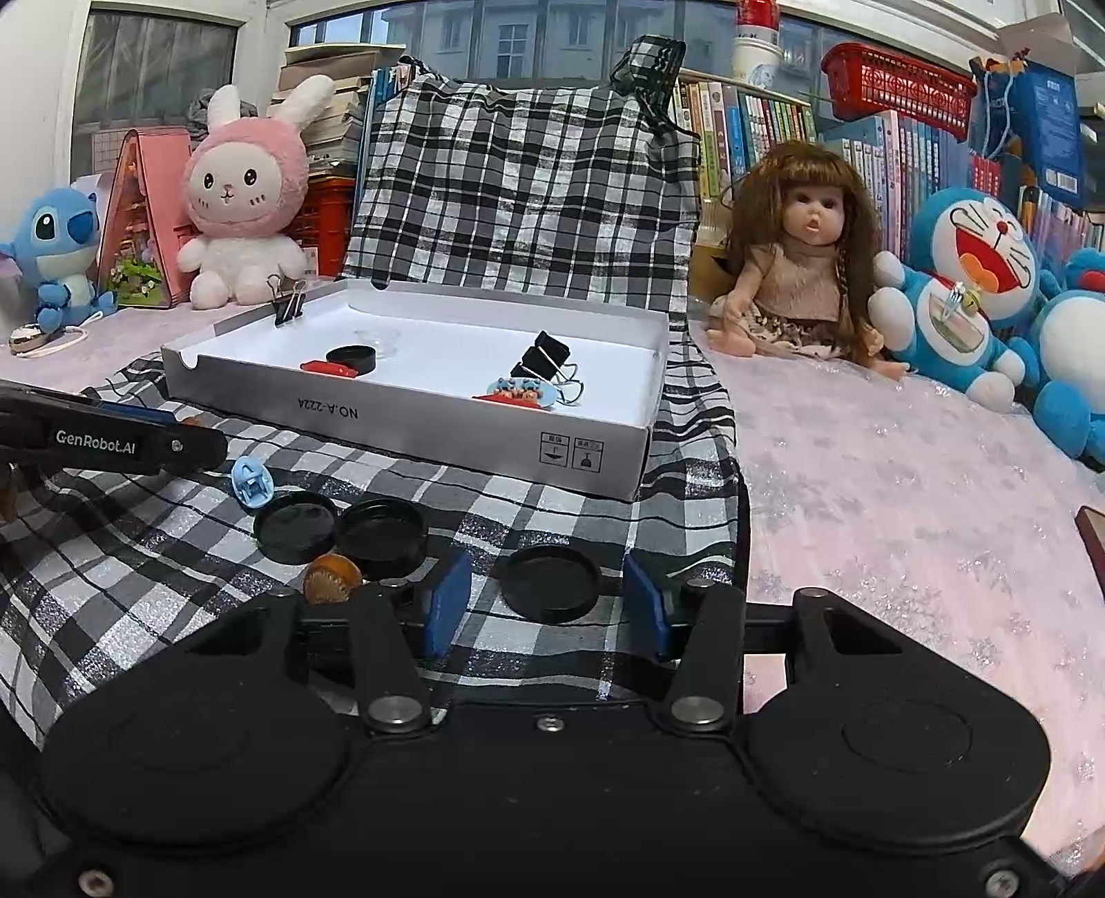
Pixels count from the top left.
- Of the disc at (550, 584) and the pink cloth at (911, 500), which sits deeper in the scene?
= pink cloth
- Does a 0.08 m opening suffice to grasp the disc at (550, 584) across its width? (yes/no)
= Yes.
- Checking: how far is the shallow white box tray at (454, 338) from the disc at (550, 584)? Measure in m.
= 0.274
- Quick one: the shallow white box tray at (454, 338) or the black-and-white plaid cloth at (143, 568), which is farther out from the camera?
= shallow white box tray
